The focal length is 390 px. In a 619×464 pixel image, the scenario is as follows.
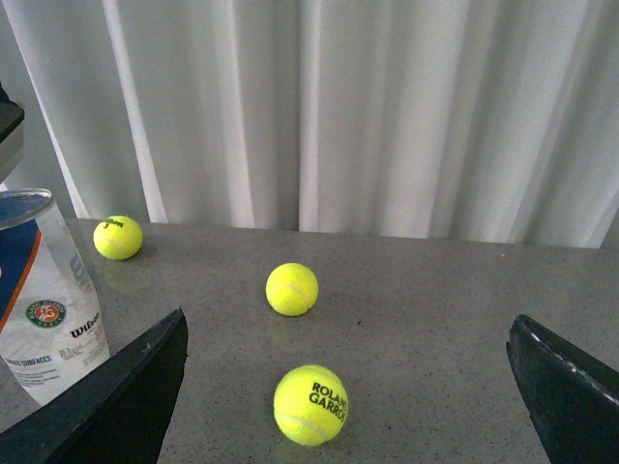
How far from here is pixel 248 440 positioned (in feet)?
1.176

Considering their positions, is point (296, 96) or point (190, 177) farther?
point (190, 177)

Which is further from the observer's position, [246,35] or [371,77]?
[371,77]

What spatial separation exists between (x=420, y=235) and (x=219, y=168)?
1.258 feet

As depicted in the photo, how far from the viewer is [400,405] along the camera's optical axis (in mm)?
394

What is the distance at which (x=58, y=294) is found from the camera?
0.287m

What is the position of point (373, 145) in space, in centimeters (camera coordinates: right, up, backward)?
(10.6, 15.2, -64.1)

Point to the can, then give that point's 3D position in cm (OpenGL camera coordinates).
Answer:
(46, 300), at (-19.5, -4.7, -28.4)

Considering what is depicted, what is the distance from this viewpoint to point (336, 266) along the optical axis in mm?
612

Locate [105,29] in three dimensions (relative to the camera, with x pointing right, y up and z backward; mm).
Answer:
(-299, 304, -560)

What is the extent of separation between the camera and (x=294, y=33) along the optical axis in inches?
21.85

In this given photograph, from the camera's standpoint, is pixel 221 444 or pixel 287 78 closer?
pixel 221 444

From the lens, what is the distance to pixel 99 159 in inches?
26.87

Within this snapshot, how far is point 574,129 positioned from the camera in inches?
24.22

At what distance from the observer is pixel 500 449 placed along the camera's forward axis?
0.355 metres

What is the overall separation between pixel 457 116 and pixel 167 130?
0.469 metres

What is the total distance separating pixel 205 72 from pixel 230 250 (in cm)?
28.7

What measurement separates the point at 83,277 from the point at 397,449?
12.34 inches
